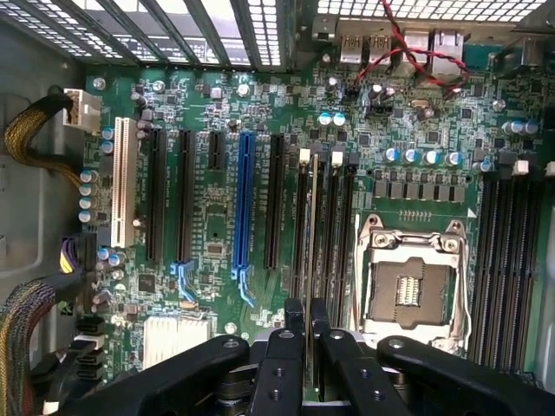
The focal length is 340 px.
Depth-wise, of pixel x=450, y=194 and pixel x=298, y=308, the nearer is pixel x=298, y=308.
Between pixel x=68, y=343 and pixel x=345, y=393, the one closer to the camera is pixel x=345, y=393.
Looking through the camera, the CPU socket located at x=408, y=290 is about 9.1 inches away.
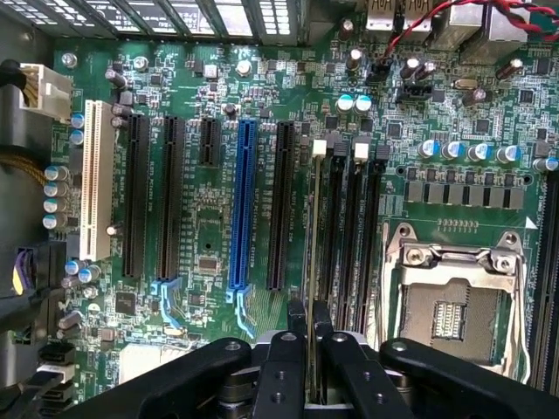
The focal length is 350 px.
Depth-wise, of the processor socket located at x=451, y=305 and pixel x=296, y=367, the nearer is pixel x=296, y=367.
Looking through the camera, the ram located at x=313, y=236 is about 7.2 inches away.
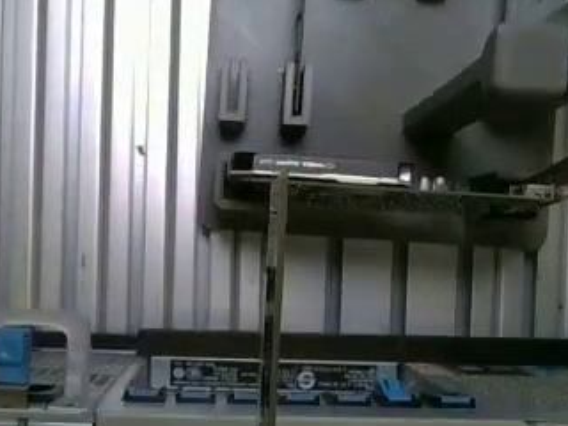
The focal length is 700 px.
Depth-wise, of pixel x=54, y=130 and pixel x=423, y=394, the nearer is pixel x=423, y=394.
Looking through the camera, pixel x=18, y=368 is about 9.7 inches away.
